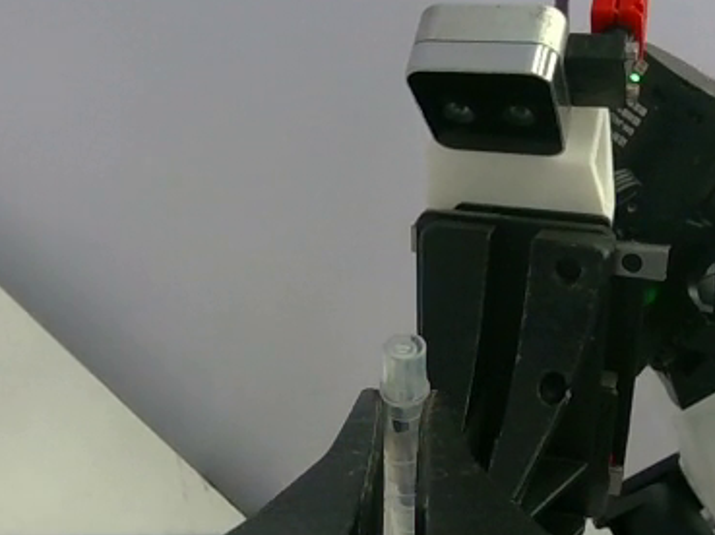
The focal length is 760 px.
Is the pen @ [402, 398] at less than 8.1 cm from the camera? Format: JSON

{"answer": false}

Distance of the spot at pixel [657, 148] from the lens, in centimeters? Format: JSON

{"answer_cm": 26.8}

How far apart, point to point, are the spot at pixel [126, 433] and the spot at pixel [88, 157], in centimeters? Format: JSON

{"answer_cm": 26.5}

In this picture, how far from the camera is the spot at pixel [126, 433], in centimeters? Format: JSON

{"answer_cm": 74.0}

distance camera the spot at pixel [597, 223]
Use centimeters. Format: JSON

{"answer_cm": 22.4}

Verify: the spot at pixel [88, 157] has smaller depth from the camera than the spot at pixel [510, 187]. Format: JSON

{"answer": false}

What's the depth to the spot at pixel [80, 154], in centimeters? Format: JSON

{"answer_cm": 75.9}

